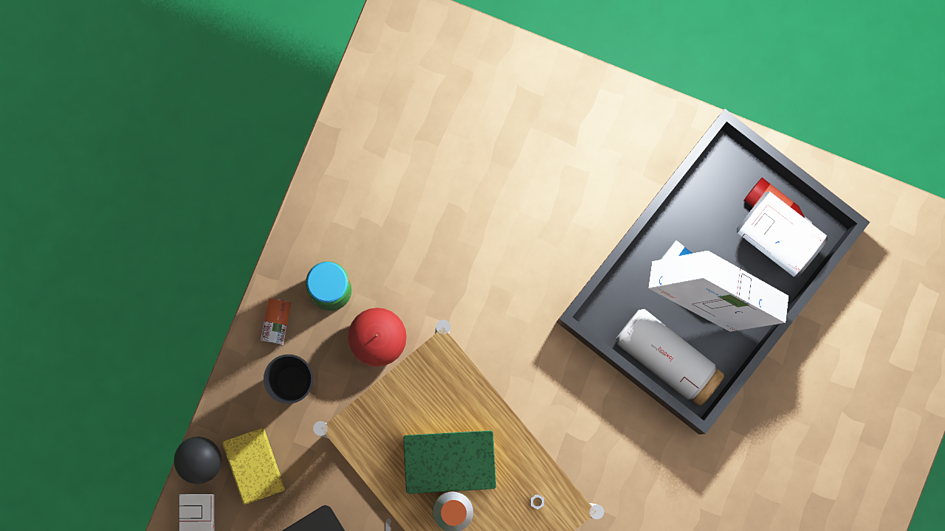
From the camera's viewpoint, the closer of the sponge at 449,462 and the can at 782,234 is the sponge.
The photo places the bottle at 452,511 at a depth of 2.66 m.
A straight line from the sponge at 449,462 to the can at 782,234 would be 0.69 m long.
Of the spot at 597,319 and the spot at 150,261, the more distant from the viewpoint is the spot at 150,261.
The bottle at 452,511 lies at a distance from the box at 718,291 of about 0.61 m.
